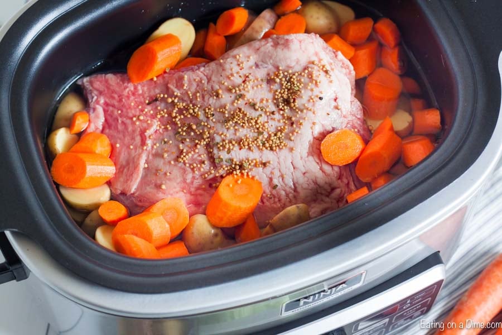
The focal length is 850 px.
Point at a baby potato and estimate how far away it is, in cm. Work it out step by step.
Position in the image: (203, 235)
Edges: (183, 229), (233, 243)
Size in the image = sqrt((233 - 183)**2 + (243 - 229)**2) = 52 px
Real size ~ 3.8 cm
Distance = focal length * real size / size in the image = 850 * 3.8 / 52 = 62.1 cm
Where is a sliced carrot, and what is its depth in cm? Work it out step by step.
Position in the image: (82, 170)
Edges: (51, 170), (114, 170)
Size in the image = 114 - 51 = 63 px
Real size ~ 4.6 cm
Distance = focal length * real size / size in the image = 850 * 4.6 / 63 = 62.1 cm
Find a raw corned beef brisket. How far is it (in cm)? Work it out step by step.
Position in the image: (232, 125)
Edges: (87, 130), (361, 114)
Size in the image = sqrt((361 - 87)**2 + (130 - 114)**2) = 274 px
Real size ~ 20.8 cm
Distance = focal length * real size / size in the image = 850 * 20.8 / 274 = 64.5 cm
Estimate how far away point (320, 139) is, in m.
0.64
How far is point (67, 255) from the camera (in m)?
0.53
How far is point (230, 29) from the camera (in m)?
0.69
